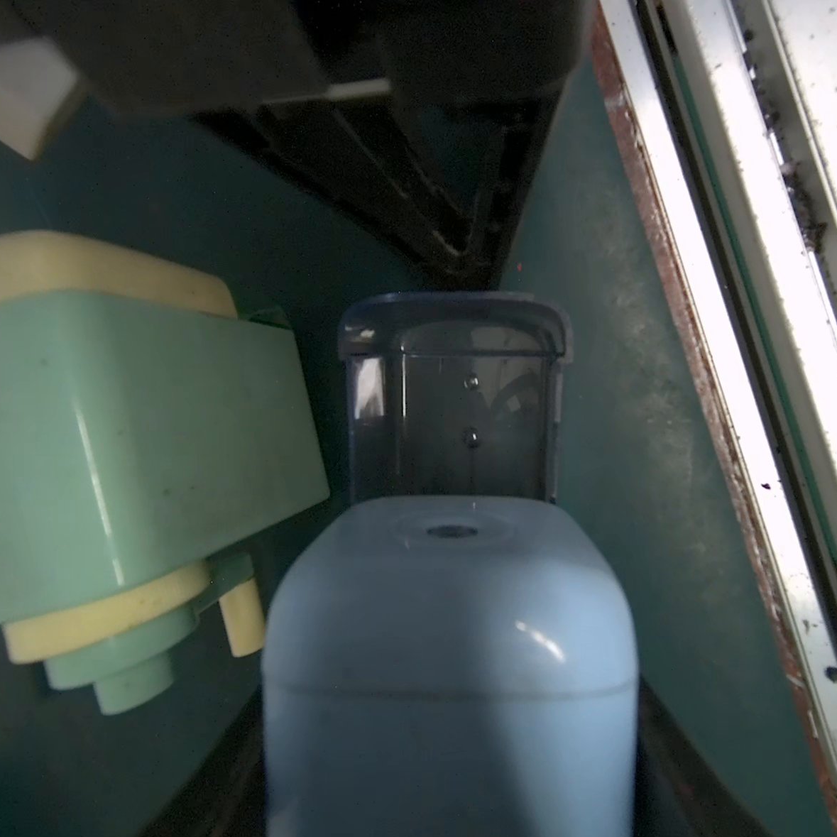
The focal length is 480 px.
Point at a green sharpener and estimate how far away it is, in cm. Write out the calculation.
Position in the image: (81, 441)
Edge pixels: (43, 231), (161, 692)
Size in pixels = sqrt((161 - 43)**2 + (692 - 231)**2) = 476 px
Actual size ~ 7.6 cm
Depth = focal length * actual size / size in pixels = 480 * 7.6 / 476 = 7.7 cm
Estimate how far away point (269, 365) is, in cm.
12.8
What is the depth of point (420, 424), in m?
0.137
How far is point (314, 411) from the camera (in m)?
0.151
